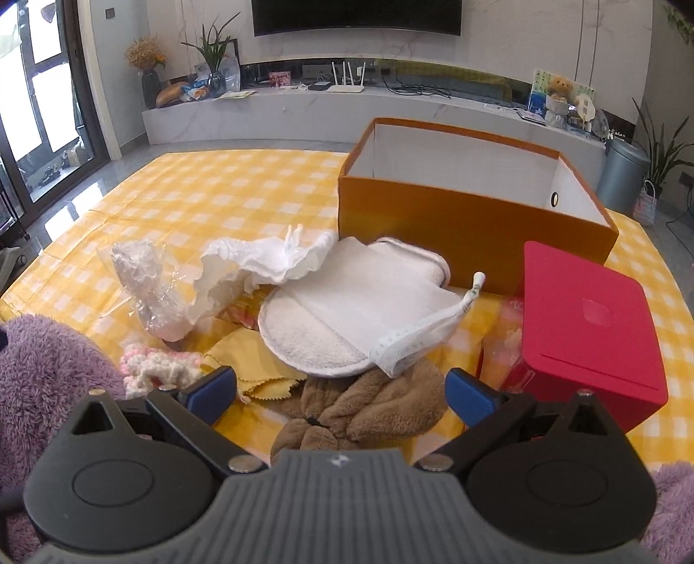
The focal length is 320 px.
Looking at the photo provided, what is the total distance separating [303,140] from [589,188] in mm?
1721

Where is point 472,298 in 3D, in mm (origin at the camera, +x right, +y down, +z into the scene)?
(86, 4, 207)

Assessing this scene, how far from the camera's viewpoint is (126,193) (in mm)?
547

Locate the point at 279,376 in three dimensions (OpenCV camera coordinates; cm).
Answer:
(-4.9, 6.4, 23.8)

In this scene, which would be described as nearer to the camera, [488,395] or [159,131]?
[488,395]

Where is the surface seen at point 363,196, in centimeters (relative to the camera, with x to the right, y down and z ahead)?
(1.8, -8.7, 28.9)

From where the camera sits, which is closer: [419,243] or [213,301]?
[213,301]

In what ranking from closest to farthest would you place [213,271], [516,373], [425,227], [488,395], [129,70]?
[488,395], [516,373], [213,271], [425,227], [129,70]

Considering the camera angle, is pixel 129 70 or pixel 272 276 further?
pixel 129 70

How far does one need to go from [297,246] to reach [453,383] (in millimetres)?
189

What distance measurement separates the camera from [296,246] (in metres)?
0.274

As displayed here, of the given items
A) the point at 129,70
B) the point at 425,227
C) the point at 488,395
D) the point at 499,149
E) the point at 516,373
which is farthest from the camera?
the point at 129,70

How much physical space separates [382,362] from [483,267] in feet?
0.608

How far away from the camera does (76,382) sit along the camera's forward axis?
0.157 meters

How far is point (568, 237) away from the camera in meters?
0.253

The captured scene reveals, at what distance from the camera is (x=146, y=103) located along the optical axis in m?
1.838

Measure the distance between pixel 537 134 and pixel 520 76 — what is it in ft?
1.199

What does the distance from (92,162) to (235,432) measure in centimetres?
273.4

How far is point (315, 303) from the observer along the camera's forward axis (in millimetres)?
236

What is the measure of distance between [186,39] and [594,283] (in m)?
2.584

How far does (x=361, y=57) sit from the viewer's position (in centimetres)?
148.7

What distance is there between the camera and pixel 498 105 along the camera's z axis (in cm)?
142.1

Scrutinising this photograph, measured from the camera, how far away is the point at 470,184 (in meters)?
0.446
